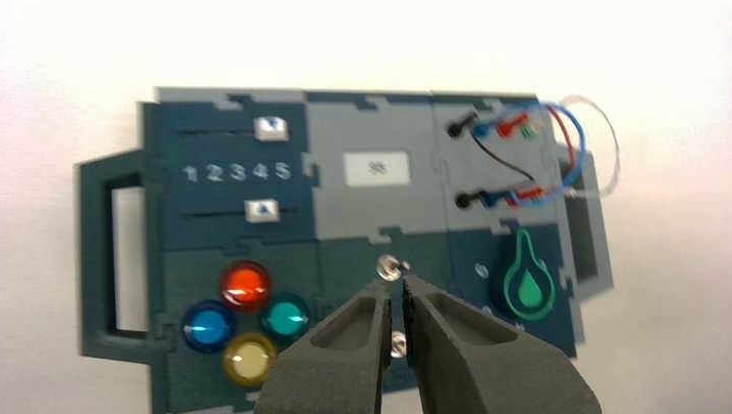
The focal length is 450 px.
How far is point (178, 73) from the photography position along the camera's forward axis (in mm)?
384

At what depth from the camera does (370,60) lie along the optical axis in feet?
1.430

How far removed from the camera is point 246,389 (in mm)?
278

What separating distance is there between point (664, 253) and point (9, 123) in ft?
2.116

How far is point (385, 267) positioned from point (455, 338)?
0.740 feet

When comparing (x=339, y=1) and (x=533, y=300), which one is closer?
(x=533, y=300)

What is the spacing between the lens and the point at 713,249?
519mm

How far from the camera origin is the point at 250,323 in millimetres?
286

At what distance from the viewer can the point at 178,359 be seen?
10.64 inches

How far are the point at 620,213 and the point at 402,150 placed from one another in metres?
0.301

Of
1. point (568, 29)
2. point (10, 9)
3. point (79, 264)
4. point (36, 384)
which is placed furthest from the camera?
point (568, 29)

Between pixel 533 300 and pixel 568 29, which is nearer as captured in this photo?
pixel 533 300

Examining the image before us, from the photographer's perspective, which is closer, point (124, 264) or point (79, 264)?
point (79, 264)

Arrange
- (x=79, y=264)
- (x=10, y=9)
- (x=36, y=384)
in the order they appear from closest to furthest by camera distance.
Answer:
(x=79, y=264)
(x=36, y=384)
(x=10, y=9)

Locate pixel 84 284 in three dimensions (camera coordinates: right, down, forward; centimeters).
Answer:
(-16.9, 4.7, 26.4)

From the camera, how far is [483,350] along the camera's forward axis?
0.284 ft

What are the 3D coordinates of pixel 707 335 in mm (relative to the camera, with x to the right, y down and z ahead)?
(389, 147, 496)

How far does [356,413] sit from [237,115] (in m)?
0.271

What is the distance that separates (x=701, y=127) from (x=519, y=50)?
264 mm

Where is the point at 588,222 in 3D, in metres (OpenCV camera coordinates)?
(0.188, 0.013, 0.373)

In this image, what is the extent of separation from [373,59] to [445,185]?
16.8 cm

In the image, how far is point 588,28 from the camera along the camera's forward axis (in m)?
0.520

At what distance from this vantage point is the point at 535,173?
0.366 m
